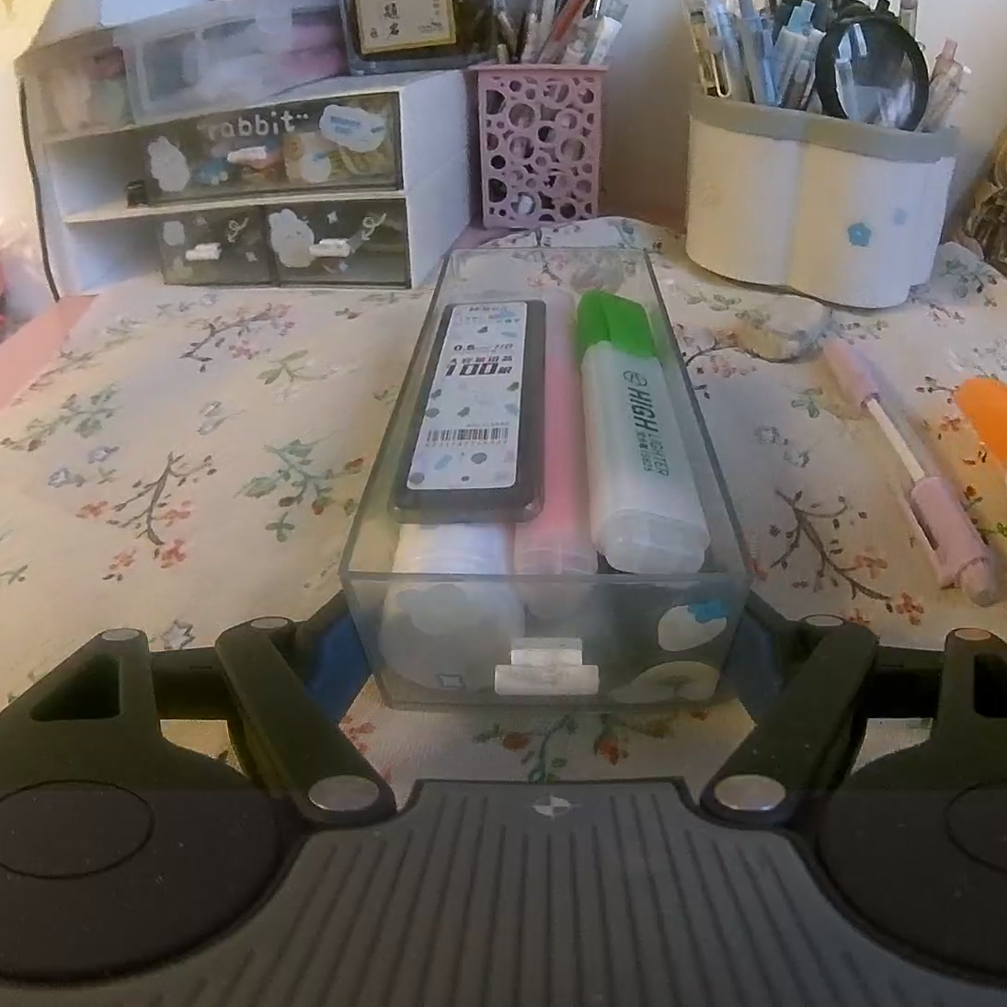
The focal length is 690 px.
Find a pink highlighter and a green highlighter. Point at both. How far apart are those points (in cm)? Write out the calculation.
Pink highlighter: pixel (554, 436), depth ≈ 15.3 cm
Green highlighter: pixel (636, 436), depth ≈ 14.0 cm
Gap across the image ≈ 1.7 cm
Depth gap = 15.3 - 14.0 = 1.3 cm
Straight-line distance = √(gap across the image² + depth gap²) = √(1.7² + 1.3²) = 2.1 cm
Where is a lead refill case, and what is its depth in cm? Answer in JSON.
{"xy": [473, 402], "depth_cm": 15.5}
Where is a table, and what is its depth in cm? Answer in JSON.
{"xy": [140, 455], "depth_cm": 20.3}
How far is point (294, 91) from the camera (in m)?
0.277
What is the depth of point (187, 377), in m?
0.243
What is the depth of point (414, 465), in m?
0.136
